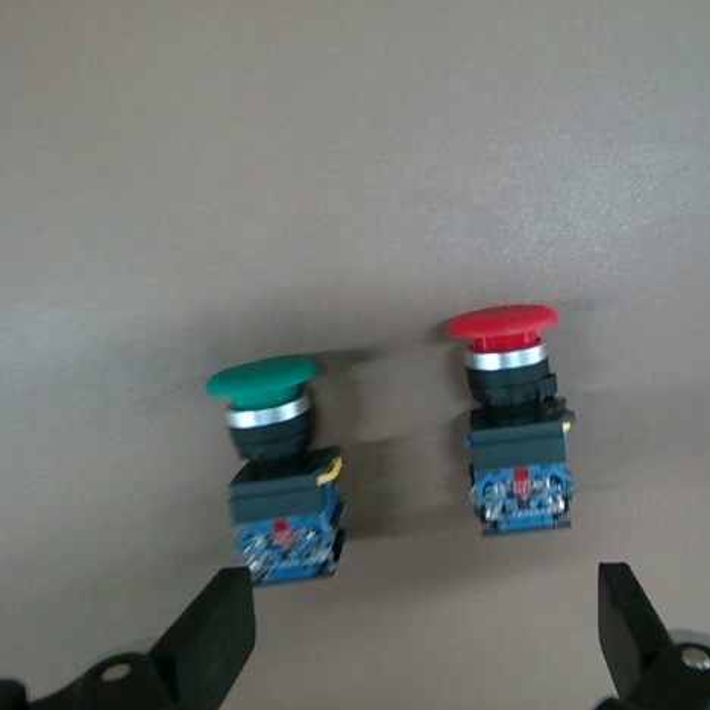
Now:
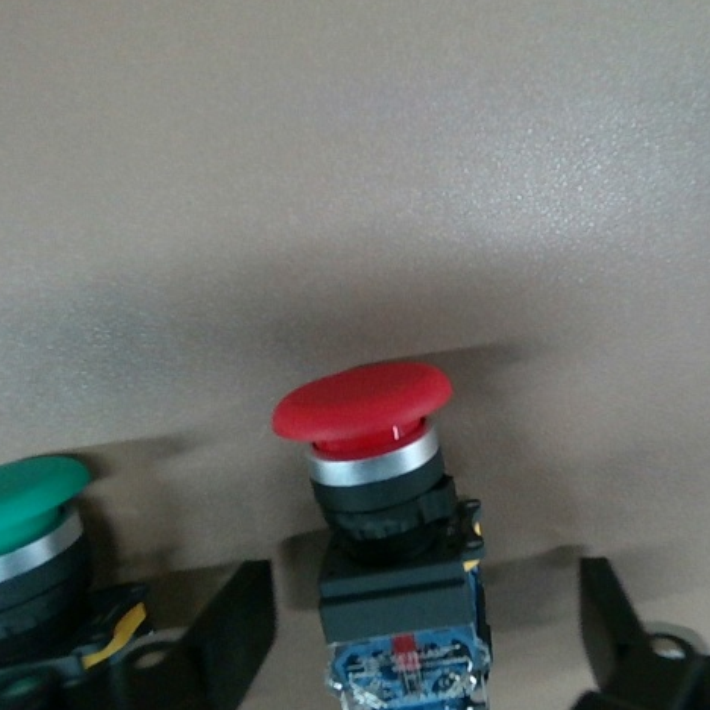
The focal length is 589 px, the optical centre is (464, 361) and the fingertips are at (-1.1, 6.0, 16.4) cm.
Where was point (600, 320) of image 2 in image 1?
[648, 286]
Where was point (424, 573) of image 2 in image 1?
[536, 429]
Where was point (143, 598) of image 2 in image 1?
[340, 453]
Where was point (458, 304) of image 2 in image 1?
[555, 270]
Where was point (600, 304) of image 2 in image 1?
[649, 274]
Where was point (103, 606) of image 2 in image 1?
[318, 455]
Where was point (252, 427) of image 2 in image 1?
[415, 346]
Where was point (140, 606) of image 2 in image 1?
[339, 457]
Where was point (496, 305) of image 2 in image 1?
[579, 273]
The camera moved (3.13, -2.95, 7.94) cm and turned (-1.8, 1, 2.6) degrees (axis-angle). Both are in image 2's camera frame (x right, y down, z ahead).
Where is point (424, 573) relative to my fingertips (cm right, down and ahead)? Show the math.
Match in image 1: (536, 429)
Lens distortion: small
Without the rotation = (536, 429) rotated by (1.8, -1, -2.6) degrees = (528, 407)
Disparity in y = 407 - 573 = -166 px
Pixels from centre = 407 - 361 = 46 px
Depth = (focal length × move down - pixels from centre × move ahead) / disparity = (589 × (-2.95) - 46 × 7.94) / (-166) = (-1737.55 - 365.24) / (-166) = -2102.79 / (-166) = 12.7 cm
Right of the camera = (x - centre x) × depth / focal length = (424 - 464) × 12.7 / 589 = -0.9 cm
Down from the camera = (y - centre y) × depth / focal length = (573 - 361) × 12.7 / 589 = 4.6 cm
Offset = (right, down, depth) - fingertips = (-0.9, 4.6, 12.7) - (-1.1, 6.0, 16.4) = (0.2, -1.4, -3.7) cm
Would closing now pinch that exact spot? no
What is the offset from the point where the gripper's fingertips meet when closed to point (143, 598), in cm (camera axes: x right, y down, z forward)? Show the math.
Match in image 1: (340, 453)
Lens distortion: small
Without the rotation = (340, 453) rotated by (1.8, -1, -2.6) degrees = (334, 440)
Disparity in x = 334 - 143 = 191 px
Pixels from centre = 334 - 464 = -130 px
Depth = (focal length × move right - pixels from centre × move ahead) / disparity = (589 × 3.13 - (-130) × 7.94) / 191 = (1843.57 - (-1032.2)) / 191 = 2875.77 / 191 = 15.1 cm
Right of the camera = (x - centre x) × depth / focal length = (143 - 464) × 15.1 / 589 = -8.2 cm
Down from the camera = (y - centre y) × depth / focal length = (598 - 361) × 15.1 / 589 = 6.1 cm
Offset = (right, down, depth) - fingertips = (-8.2, 6.1, 15.1) - (-1.1, 6.0, 16.4) = (-7.1, 0.1, -1.3) cm
Would closing now pinch that exact spot? no
